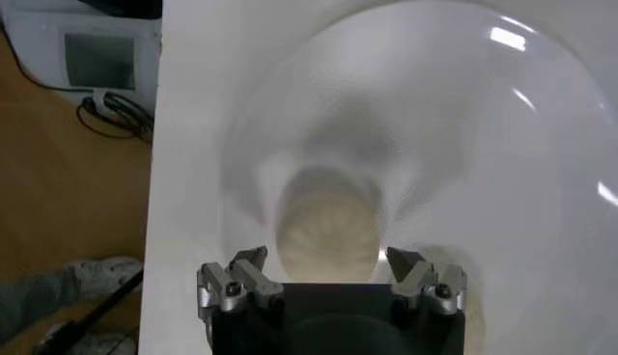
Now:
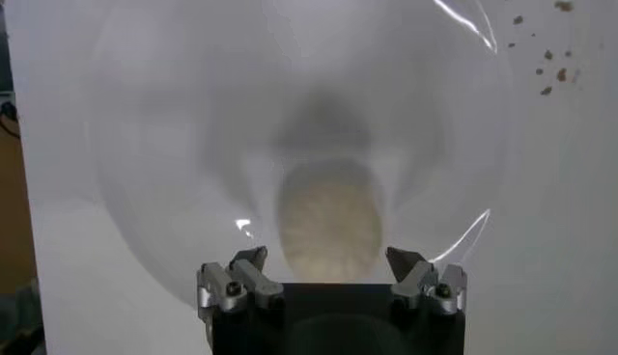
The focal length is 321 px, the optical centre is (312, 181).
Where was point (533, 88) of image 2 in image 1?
out of view
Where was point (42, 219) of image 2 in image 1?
[155, 253]
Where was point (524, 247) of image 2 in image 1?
out of view
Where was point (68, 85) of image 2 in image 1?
[201, 134]
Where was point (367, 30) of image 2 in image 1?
[495, 126]
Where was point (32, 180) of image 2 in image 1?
[152, 217]
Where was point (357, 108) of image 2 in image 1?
[472, 198]
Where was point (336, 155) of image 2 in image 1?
[443, 240]
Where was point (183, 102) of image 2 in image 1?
[307, 168]
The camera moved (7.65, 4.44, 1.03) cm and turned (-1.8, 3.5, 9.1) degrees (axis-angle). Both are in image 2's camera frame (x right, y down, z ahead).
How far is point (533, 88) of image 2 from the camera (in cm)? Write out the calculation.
Same point in image 1: out of view, so can't triangulate
Depth by eye ≈ 26.5 cm
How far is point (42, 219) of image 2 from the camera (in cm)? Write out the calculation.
Same point in image 1: (155, 253)
Lens distortion: small
Without the rotation = (155, 253) rotated by (1.8, -3.5, -9.1) degrees = (144, 271)
Shift in x = 144 - 42 = 102 px
Pixels from centre = 144 - 312 = -168 px
Depth = (focal length × move right - pixels from centre × move ahead) / shift = (321 × 7.65 - (-168) × 1.03) / 102 = (2455.65 - (-173.04)) / 102 = 2628.69 / 102 = 25.8 cm
